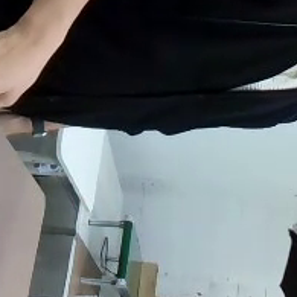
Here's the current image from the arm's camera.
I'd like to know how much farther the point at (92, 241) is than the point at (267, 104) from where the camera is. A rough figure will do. approximately 152 centimeters
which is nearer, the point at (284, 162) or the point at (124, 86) the point at (124, 86)
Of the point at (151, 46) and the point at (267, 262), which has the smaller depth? the point at (151, 46)
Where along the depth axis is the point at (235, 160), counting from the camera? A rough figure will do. approximately 381 centimeters
